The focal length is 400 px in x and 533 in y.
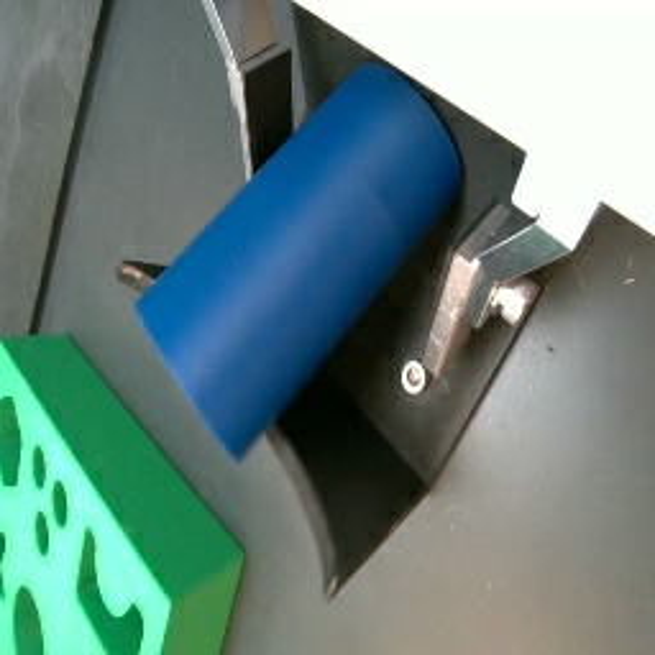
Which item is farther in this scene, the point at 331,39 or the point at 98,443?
the point at 98,443

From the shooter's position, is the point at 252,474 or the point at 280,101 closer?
the point at 280,101

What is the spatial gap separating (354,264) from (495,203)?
0.04m

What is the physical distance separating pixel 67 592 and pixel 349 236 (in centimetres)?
23.8

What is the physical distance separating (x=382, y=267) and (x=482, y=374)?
0.167 ft

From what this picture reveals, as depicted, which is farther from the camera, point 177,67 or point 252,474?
point 177,67

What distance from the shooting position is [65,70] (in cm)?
29.7

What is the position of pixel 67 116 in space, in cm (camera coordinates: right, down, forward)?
(-19.6, -12.5, 30.8)

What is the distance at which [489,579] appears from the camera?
0.15 m

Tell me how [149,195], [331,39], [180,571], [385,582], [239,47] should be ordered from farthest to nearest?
1. [149,195]
2. [180,571]
3. [385,582]
4. [331,39]
5. [239,47]

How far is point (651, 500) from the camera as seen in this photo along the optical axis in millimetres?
124

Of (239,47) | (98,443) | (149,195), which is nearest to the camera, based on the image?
(239,47)

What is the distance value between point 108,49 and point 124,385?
0.615ft

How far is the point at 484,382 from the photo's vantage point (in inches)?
5.70

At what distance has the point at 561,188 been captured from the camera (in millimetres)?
86

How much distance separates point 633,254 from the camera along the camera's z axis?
0.414 ft

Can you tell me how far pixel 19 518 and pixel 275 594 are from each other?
194 mm

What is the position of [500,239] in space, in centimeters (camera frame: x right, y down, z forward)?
(4.5, -1.7, 9.9)

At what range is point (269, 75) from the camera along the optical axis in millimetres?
136

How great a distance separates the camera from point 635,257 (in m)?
0.13

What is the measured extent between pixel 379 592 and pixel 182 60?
252mm

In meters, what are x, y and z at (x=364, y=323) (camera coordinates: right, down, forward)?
(0.019, -0.002, 0.172)

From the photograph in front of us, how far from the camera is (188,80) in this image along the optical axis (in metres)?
0.25
